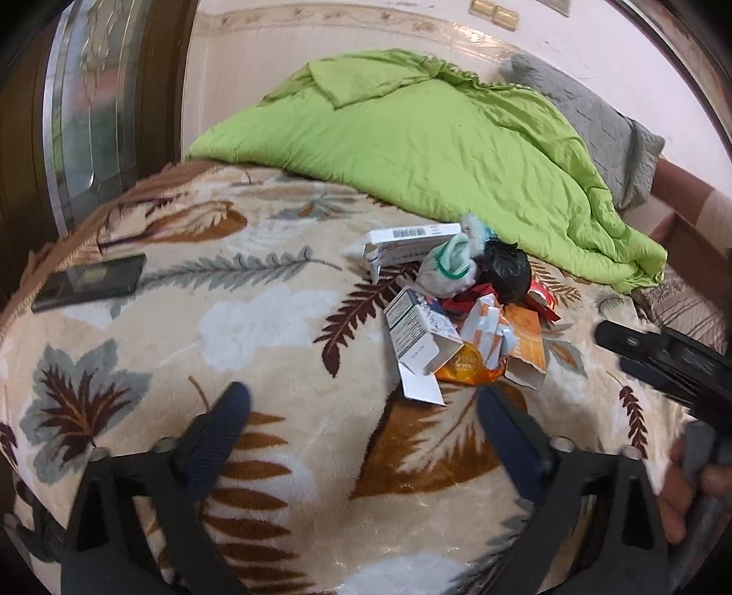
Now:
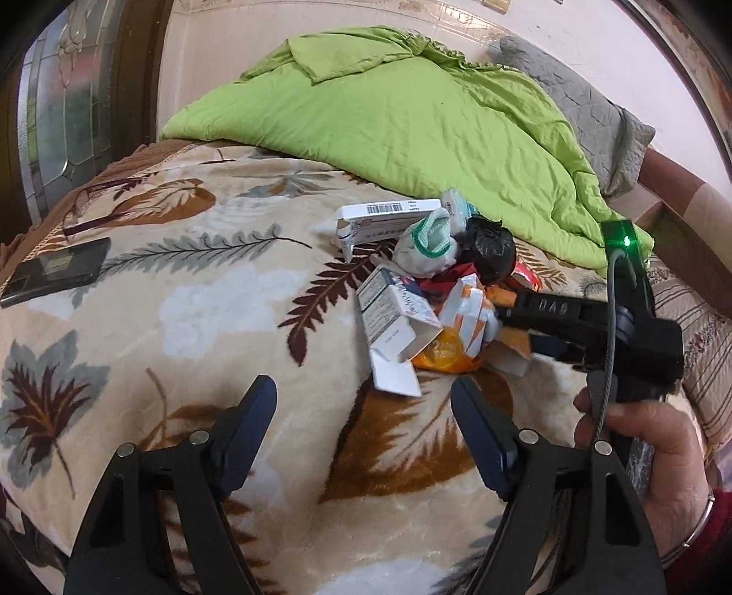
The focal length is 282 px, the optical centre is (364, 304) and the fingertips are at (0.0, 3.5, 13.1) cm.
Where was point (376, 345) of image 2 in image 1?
[403, 359]
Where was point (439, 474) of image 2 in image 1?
[459, 476]
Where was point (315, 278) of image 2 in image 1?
[345, 298]
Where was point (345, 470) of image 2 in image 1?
[374, 470]
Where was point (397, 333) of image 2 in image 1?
[422, 349]
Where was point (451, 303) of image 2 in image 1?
[471, 321]
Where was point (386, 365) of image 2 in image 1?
[413, 378]
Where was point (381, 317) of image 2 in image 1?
[408, 334]
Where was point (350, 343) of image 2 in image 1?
[379, 357]
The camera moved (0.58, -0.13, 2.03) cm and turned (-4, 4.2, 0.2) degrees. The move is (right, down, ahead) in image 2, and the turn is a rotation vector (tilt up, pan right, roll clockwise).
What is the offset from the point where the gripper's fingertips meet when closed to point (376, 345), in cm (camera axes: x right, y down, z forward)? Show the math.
Match in image 1: (403, 359)
Lens distortion: small
Without the rotation = (403, 359) rotated by (4, -4.2, -0.2) degrees = (382, 338)
Disparity in y = 338 − 345 = -7 px, too small to triangulate
Estimated depth ≈ 18.8 cm
Right of the camera = (x − centre x) × depth / focal length = (376 − 364) × 18.8 / 282 = 0.8 cm
Down from the camera = (y − centre y) × depth / focal length = (345 − 304) × 18.8 / 282 = 2.7 cm
From the fingertips = (right, down, depth) − fingertips = (0.8, 2.7, 18.8) − (0.0, 3.5, 13.1) = (0.8, -0.8, 5.7) cm
Would closing now pinch that exact spot? no
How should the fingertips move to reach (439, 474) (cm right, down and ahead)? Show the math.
Match in image 1: (459, 476)
Lens distortion: too large to triangulate
Estimated depth ≈ 14.5 cm
Right of the camera ≈ 4.6 cm
Down from the camera ≈ 10.4 cm
From the fingertips = (right, down, depth) − fingertips = (4.6, 10.4, 14.5) − (0.0, 3.5, 13.1) = (4.6, 6.9, 1.4) cm
Would closing now pinch that exact spot? no
